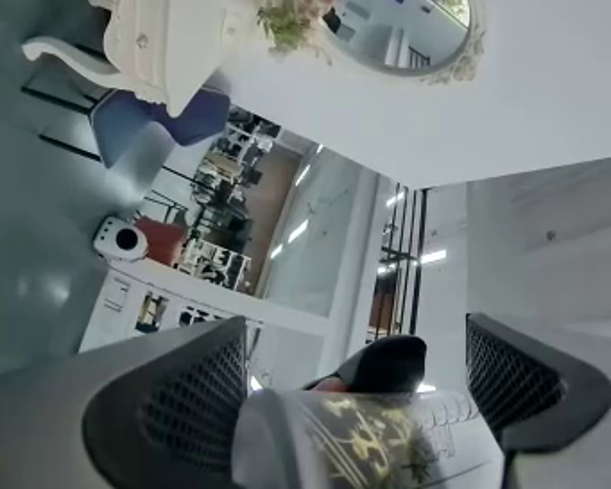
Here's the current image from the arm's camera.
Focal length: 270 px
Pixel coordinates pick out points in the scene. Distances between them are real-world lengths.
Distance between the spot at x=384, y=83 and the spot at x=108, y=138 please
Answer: Roughly 3.8 feet
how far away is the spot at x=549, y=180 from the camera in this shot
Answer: Roughly 11.2 feet
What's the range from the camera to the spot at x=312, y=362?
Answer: Roughly 10.6 feet
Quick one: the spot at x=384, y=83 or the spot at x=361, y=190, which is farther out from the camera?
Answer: The spot at x=361, y=190
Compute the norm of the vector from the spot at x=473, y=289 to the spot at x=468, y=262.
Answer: Roughly 1.7 feet
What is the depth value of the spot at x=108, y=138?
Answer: Roughly 3.2 feet
